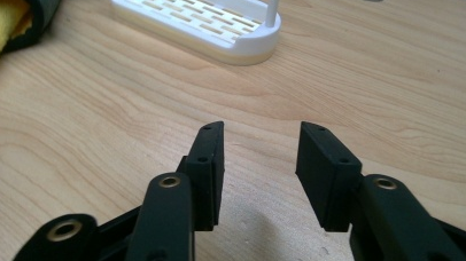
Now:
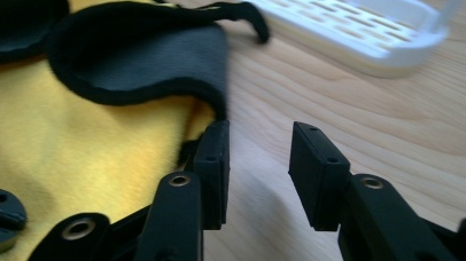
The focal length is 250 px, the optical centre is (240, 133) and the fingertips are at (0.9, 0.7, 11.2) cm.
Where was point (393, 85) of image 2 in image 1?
[246, 70]
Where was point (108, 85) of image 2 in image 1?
out of view
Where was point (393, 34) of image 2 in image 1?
[246, 29]
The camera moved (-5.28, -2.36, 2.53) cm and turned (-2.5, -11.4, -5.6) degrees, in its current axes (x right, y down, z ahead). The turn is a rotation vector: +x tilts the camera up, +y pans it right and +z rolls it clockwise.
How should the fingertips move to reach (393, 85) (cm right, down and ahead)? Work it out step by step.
Same point in image 1: (246, 70)
Lens distortion: small
Without the rotation = (246, 70) rotated by (2.5, 11.4, 5.6) degrees = (304, 60)
Parallax in x = 304 - 393 = -89 px
Pixels from centre = 304 - 240 = 64 px
Depth = (focal length * move right - pixels from centre * move ahead) / parallax = (250 * (-5.28) - 64 * 2.53) / (-89) = (-1320 - 161.92) / (-89) = -1481.92 / (-89) = 16.7 cm
Right of the camera = (x - centre x) * depth / focal length = (393 - 240) * 16.7 / 250 = 10.2 cm
Down from the camera = (y - centre y) * depth / focal length = (85 - 133) * 16.7 / 250 = -3.2 cm
From the fingertips = (right, down, depth) - fingertips = (10.2, -3.2, 16.7) - (0.9, 0.7, 11.2) = (9.3, -3.9, 5.5) cm
Between the fingers? no
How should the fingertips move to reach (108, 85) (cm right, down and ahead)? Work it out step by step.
Same point in image 1: out of view, so can't triangulate
Estimated depth ~ 9.3 cm
Right of the camera = (x - centre x) * depth / focal length = (108 - 240) * 9.3 / 250 = -4.9 cm
Down from the camera = (y - centre y) * depth / focal length = (85 - 133) * 9.3 / 250 = -1.8 cm
From the fingertips = (right, down, depth) - fingertips = (-4.9, -1.8, 9.3) - (0.9, 0.7, 11.2) = (-5.8, -2.5, -1.9) cm
Between the fingers? no
